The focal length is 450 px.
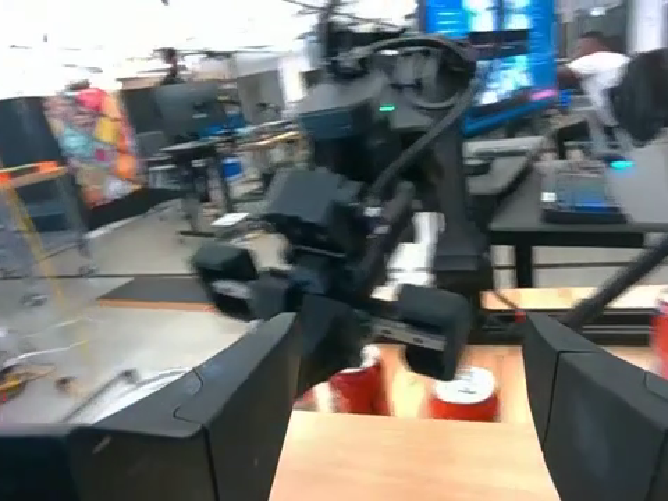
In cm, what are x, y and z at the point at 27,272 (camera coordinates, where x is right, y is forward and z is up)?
(-261.1, 398.7, -18.5)

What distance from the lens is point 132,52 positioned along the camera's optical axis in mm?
5042

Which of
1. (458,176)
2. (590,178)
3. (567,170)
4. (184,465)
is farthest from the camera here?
(567,170)

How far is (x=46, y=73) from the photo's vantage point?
4704 mm

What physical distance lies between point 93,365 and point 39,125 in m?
3.095

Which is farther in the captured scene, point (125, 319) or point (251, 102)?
point (251, 102)

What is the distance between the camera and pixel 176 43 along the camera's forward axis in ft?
16.917

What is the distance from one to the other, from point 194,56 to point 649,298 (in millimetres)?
5332

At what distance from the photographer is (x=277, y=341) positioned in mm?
87

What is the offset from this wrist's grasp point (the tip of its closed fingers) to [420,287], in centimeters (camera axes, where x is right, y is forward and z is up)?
(3.1, 14.1, -0.1)

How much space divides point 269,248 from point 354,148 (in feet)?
12.384

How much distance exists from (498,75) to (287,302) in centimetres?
100.4

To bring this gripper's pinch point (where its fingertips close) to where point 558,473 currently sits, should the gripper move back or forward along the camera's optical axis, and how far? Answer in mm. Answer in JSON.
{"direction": "back", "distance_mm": 28}

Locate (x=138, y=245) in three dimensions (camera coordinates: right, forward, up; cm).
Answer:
(-198.1, 471.0, 4.8)

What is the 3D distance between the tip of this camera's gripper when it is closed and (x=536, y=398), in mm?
33

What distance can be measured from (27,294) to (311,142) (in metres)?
4.458

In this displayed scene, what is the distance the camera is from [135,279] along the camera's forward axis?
151.50 inches

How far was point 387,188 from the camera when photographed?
30.4cm

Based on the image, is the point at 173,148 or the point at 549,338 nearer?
the point at 549,338

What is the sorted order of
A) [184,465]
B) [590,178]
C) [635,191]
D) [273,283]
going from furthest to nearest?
1. [590,178]
2. [635,191]
3. [273,283]
4. [184,465]

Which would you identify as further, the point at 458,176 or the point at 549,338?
the point at 458,176

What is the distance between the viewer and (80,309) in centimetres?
343.3

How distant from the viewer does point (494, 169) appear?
1.061 m

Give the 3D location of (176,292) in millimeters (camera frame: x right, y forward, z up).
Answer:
(-1160, 3401, -314)

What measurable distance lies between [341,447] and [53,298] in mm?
4123

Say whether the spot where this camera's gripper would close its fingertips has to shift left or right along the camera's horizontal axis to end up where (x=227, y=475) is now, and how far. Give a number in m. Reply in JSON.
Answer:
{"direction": "left", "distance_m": 0.032}

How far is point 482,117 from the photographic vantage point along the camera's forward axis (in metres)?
1.031
